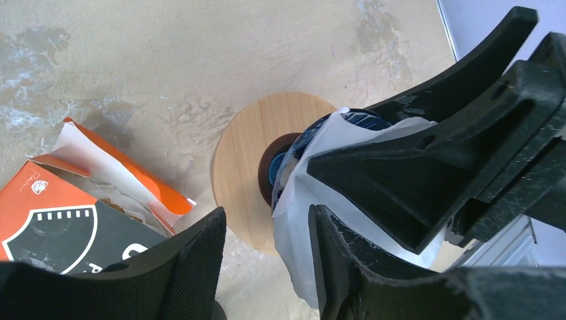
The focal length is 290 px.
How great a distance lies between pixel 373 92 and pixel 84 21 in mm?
348

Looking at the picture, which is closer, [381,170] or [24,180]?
[381,170]

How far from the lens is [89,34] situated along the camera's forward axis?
10.62 inches

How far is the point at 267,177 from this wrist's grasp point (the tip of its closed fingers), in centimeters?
5.2

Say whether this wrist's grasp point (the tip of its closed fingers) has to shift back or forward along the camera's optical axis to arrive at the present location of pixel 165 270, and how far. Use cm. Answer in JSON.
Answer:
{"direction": "back", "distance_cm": 7.7}

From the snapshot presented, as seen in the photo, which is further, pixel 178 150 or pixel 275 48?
pixel 275 48

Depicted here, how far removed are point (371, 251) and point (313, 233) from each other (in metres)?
0.048

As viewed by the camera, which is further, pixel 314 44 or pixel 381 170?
pixel 314 44

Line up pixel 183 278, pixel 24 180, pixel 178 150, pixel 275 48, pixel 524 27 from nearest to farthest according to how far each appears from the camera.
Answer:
pixel 183 278
pixel 524 27
pixel 24 180
pixel 178 150
pixel 275 48

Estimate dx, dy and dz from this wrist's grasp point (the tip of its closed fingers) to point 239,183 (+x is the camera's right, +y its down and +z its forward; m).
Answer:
(-0.024, -0.010, 0.043)

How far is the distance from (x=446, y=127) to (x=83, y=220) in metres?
0.263

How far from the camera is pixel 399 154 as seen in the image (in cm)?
13.2

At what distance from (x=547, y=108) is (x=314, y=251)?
0.326 ft

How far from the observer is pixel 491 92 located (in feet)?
0.372

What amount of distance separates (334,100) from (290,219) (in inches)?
10.30

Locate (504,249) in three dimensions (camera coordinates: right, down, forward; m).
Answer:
(0.415, 0.166, 0.543)

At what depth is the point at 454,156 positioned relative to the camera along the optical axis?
0.396ft

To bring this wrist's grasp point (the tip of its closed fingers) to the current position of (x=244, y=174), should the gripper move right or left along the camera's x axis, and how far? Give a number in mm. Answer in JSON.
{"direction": "left", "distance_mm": 21}

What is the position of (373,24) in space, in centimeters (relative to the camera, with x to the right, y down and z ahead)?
(12.3, -19.8, 40.9)

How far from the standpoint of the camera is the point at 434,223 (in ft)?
0.452

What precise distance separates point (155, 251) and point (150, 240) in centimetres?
18.6

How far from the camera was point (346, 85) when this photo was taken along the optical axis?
393 mm

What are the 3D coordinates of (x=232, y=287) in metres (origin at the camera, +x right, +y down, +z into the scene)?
(-0.064, 0.147, 0.335)

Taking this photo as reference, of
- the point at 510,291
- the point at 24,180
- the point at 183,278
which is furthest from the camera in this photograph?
the point at 24,180

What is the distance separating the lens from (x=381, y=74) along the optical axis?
417mm

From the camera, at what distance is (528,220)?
22.62 inches

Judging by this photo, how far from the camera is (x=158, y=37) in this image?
0.966 feet
